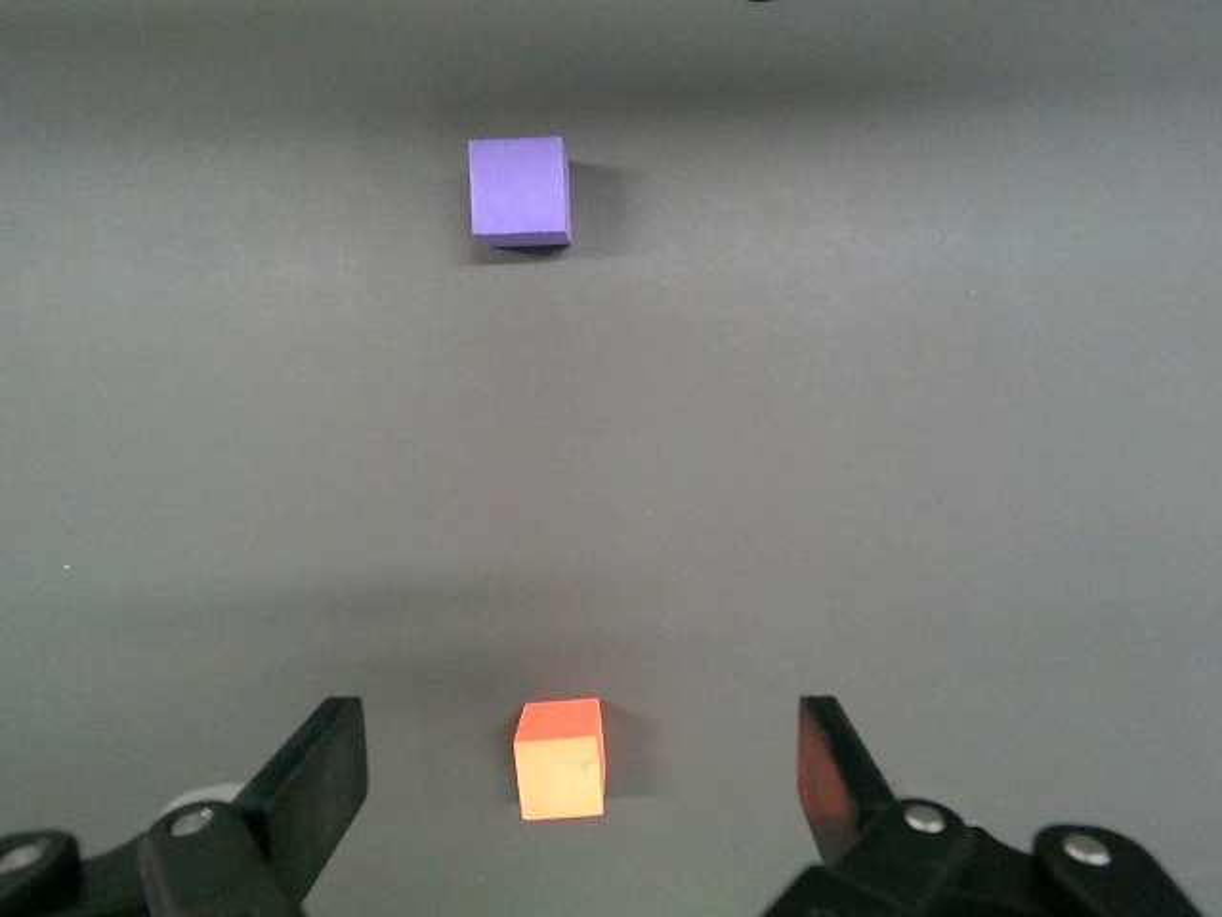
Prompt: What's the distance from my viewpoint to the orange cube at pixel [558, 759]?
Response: 532mm

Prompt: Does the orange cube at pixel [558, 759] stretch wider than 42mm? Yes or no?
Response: yes

